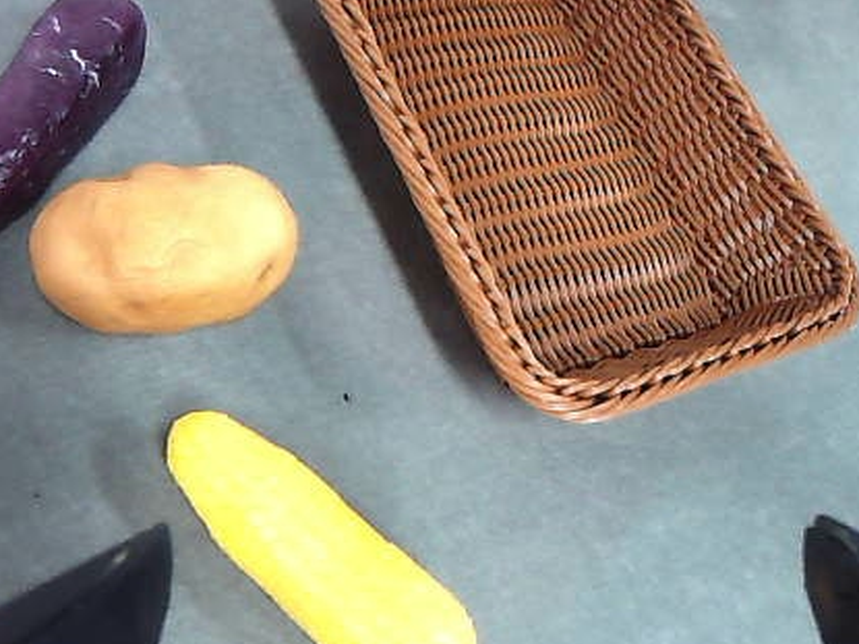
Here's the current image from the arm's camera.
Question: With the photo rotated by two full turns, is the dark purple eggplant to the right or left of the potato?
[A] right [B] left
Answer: B

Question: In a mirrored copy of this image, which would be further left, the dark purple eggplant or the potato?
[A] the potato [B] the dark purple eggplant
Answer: A

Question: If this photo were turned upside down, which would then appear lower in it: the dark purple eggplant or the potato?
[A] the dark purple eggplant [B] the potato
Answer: A

